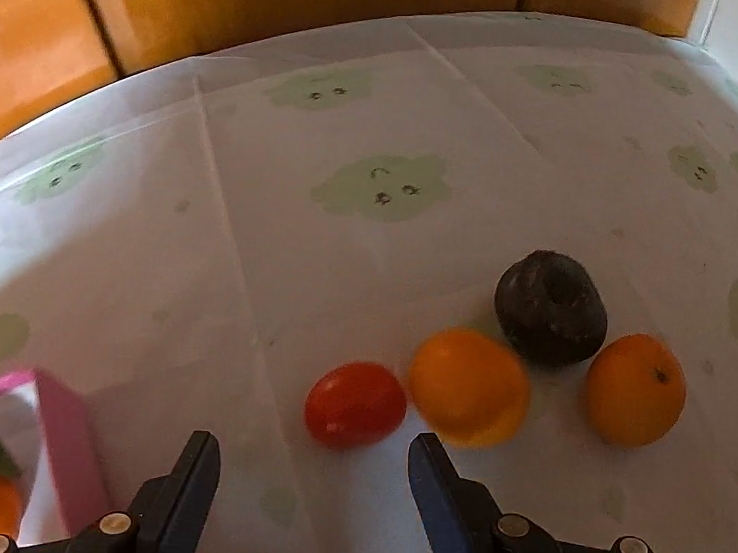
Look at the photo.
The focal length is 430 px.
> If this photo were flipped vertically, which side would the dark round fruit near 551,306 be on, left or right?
right
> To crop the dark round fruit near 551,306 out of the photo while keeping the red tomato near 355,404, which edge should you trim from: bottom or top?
top
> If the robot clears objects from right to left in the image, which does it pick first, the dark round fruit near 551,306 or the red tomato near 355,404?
the dark round fruit
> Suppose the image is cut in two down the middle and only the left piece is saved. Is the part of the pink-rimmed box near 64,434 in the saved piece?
yes
